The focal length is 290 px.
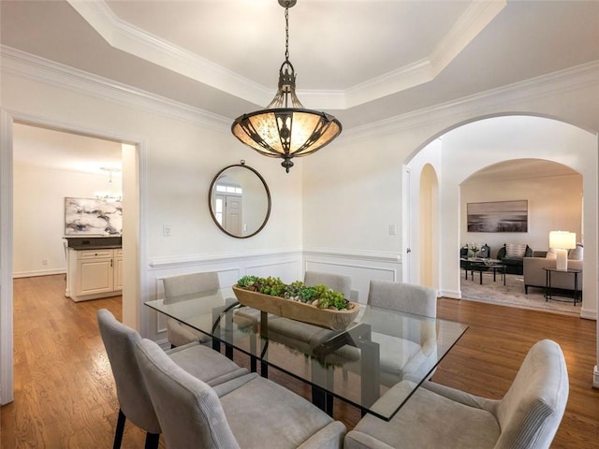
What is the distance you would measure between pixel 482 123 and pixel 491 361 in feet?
13.0

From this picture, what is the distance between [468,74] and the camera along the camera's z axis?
7.66 ft

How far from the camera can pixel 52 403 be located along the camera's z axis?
2.07 m

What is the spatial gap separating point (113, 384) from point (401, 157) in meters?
3.50

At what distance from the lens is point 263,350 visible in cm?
154

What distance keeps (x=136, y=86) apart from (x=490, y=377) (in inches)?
157

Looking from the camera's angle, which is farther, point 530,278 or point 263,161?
point 530,278

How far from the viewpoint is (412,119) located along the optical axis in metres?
3.15

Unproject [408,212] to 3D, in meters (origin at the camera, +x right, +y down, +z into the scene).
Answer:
(1.36, -0.15, 3.60)

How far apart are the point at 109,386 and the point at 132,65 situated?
2545mm

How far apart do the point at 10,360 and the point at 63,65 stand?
2234 mm

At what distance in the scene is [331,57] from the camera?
237cm

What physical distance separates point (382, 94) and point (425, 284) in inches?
147

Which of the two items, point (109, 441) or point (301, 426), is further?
point (109, 441)

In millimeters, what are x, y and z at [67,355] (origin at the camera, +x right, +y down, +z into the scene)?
(-2271, 1289, 2824)

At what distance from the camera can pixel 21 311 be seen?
4.21 metres

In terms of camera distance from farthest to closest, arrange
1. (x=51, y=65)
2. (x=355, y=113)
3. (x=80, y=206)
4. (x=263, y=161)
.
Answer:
(x=80, y=206), (x=263, y=161), (x=355, y=113), (x=51, y=65)

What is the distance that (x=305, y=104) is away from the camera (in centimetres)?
306

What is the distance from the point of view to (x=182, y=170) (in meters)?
3.04

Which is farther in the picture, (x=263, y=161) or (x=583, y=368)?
(x=263, y=161)

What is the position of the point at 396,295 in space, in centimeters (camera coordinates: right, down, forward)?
(75, 55, 224)

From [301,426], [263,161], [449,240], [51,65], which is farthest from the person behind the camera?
[449,240]

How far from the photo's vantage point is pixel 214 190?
328cm
